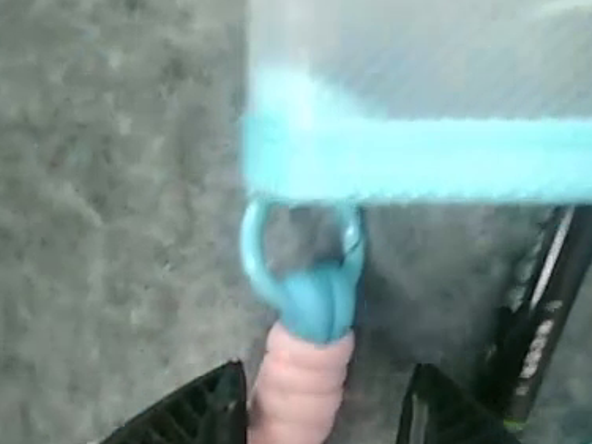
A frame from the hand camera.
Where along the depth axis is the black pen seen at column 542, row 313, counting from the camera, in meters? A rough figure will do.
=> 0.12 m
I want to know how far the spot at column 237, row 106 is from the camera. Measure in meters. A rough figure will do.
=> 0.12 m
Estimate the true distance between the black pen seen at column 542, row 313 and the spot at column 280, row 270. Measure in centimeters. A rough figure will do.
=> 4 cm
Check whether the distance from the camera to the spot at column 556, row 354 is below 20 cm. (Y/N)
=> Y
